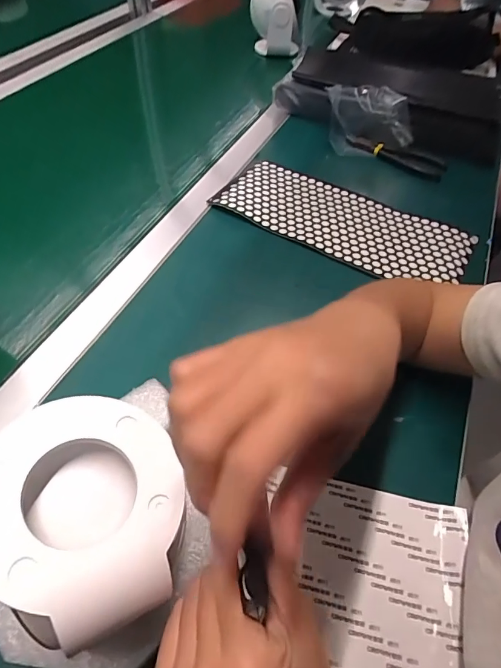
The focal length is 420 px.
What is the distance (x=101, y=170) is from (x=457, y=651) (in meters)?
1.441

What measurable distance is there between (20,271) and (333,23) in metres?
1.240

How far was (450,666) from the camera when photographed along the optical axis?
266 mm

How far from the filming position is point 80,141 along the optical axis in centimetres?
122.9

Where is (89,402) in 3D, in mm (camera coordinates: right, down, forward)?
(-81, 35, 211)

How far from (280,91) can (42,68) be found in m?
0.473

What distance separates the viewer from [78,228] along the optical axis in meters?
1.499

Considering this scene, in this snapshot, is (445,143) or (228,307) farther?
(445,143)

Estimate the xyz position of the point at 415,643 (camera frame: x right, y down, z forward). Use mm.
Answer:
(108, 203, 275)

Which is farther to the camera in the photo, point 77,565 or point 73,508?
point 73,508

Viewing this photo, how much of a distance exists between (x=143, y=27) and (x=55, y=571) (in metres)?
1.200

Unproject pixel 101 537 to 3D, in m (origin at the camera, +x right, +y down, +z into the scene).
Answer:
(-0.070, 0.096, 0.198)

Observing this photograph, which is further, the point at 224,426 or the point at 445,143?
the point at 445,143

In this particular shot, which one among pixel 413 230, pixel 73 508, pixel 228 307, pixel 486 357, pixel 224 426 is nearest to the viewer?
pixel 224 426

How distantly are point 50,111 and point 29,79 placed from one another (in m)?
0.326

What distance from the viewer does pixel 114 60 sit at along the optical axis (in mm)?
1057

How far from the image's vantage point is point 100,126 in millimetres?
1225

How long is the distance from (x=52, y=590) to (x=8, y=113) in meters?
1.202

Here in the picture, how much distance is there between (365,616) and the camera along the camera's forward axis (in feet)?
0.926

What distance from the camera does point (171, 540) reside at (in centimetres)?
19.0

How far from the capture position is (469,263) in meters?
0.508

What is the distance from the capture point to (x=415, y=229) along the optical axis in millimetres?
535

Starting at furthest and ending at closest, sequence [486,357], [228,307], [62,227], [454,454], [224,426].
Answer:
1. [62,227]
2. [228,307]
3. [454,454]
4. [486,357]
5. [224,426]
